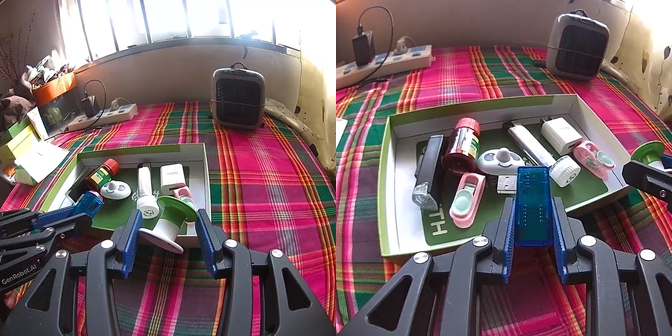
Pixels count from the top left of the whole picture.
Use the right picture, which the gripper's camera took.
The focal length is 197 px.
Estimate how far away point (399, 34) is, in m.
0.367
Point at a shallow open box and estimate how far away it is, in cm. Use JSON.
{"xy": [386, 166], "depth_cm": 14.2}
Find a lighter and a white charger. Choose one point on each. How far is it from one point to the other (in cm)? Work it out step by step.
Lighter: at (527, 144), depth ≈ 21.0 cm
White charger: at (561, 134), depth ≈ 21.7 cm
Gap across the image ≈ 4.0 cm
Depth gap = 21.7 - 21.0 = 0.7 cm
Distance = √(gap across the image² + depth gap²) = √(4.0² + 0.7²) = 4.1 cm
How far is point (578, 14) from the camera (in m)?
0.338
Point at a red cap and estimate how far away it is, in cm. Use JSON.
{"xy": [468, 124], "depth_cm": 18.7}
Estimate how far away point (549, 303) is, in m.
0.119
